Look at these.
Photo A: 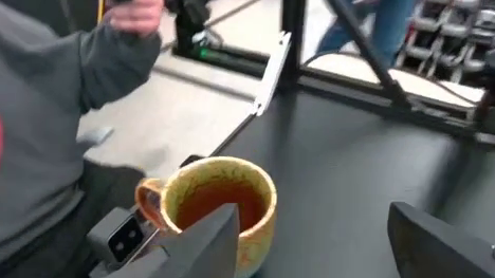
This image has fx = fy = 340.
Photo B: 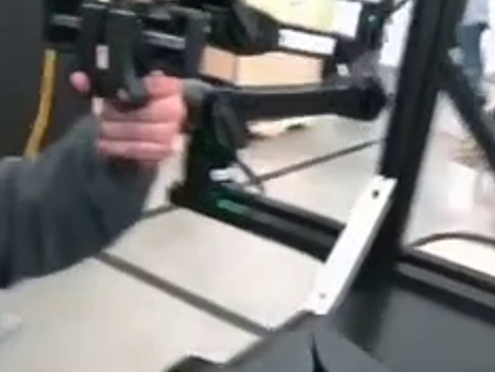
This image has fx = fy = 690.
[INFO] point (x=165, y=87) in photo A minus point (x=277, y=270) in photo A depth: 1.99 metres
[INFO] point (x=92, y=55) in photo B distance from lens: 0.65 metres
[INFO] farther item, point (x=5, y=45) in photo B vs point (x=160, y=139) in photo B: Point (x=5, y=45) in photo B
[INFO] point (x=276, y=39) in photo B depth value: 0.83 metres
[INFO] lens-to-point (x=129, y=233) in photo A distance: 0.37 metres
